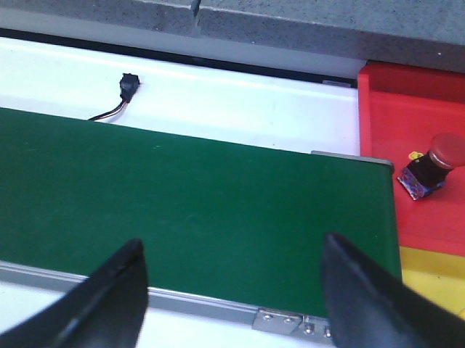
Measuring the gap starting at the gripper and ending at the red button located at (447, 145), which direction would the ruler point, from the camera's view, left or right? Right
Is the horizontal gap from the red button located at (447, 145) to the left edge bigger than half the image width? Yes
